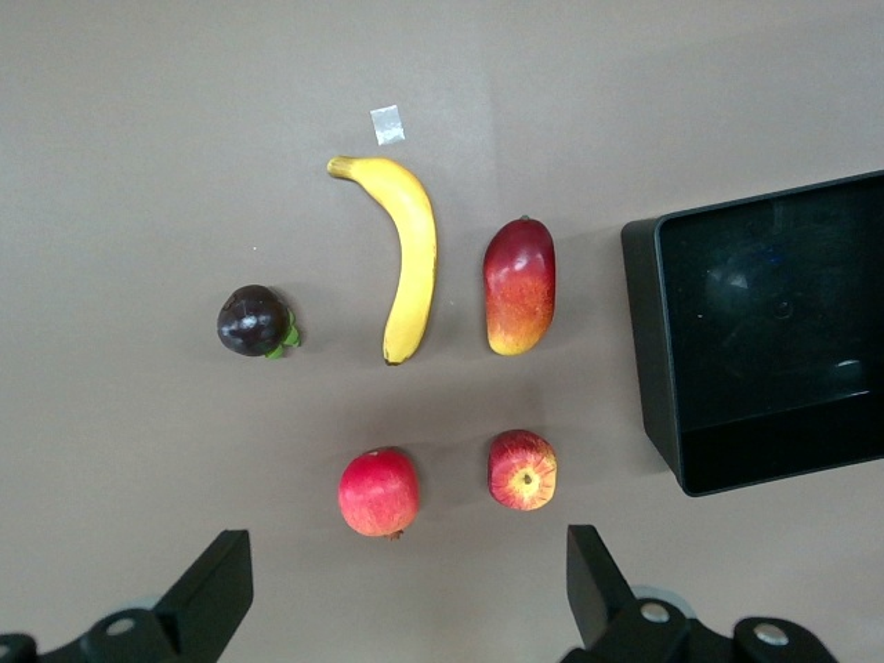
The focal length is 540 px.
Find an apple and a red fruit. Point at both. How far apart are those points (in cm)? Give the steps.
Apple: at (522, 463), depth ≈ 48.2 cm
Red fruit: at (379, 496), depth ≈ 47.7 cm
Offset across the image ≈ 13.2 cm
Depth offset = 48.2 - 47.7 = 0.5 cm
Distance = √(offset across the image² + depth offset²) = √(13.2² + 0.5²) = 13.2 cm
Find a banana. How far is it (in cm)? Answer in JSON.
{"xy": [384, 180], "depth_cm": 45.0}
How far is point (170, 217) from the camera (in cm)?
47.7
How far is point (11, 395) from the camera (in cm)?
50.7
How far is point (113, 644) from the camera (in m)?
0.098
